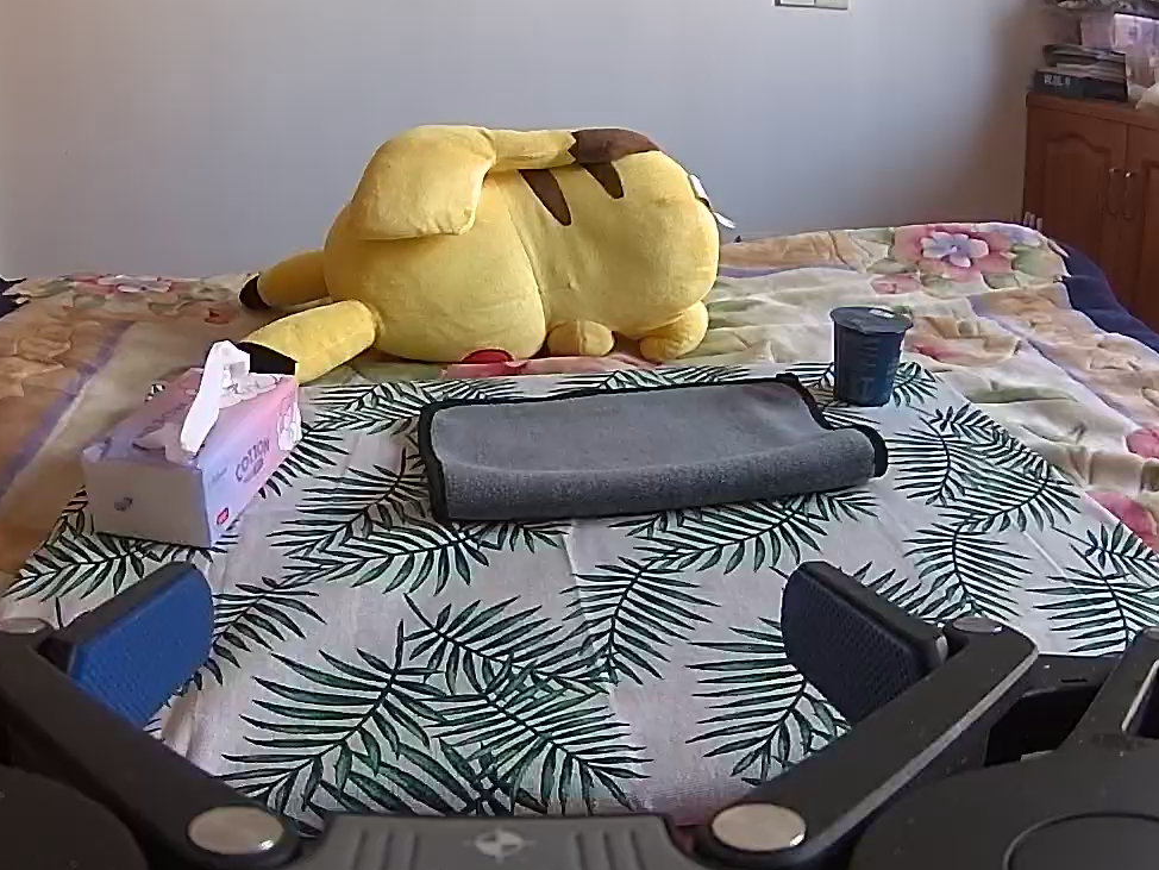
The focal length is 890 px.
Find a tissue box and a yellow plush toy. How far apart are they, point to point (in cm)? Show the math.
Tissue box: at (141, 494), depth ≈ 47.7 cm
Yellow plush toy: at (471, 242), depth ≈ 78.5 cm
Difference across the image ≈ 25.7 cm
Depth difference = 78.5 - 47.7 = 30.8 cm
Total distance = √(difference across the image² + depth difference²) = √(25.7² + 30.8²) = 40.1 cm
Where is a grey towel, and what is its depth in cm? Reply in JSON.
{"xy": [696, 462], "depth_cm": 51.7}
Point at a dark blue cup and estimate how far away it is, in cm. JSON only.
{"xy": [868, 338], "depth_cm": 63.4}
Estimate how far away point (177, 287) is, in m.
1.036
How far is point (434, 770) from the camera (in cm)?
31.1
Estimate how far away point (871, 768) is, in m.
0.066
